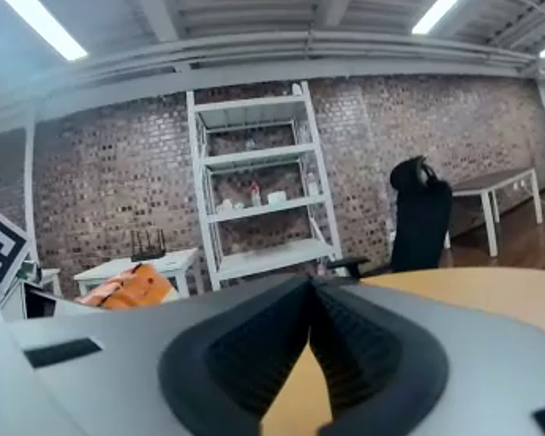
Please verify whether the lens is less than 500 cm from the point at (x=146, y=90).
yes

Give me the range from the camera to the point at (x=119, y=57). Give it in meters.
Roughly 1.757 m.

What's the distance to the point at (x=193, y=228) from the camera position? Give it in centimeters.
243.8 cm from the camera.

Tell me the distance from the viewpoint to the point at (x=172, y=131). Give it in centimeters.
Roughly 238.1 cm from the viewpoint.

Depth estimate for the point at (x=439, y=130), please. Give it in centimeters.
The camera is 259.4 cm from the point at (x=439, y=130).

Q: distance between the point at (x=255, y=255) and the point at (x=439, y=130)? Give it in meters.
Best guess: 2.831 m.

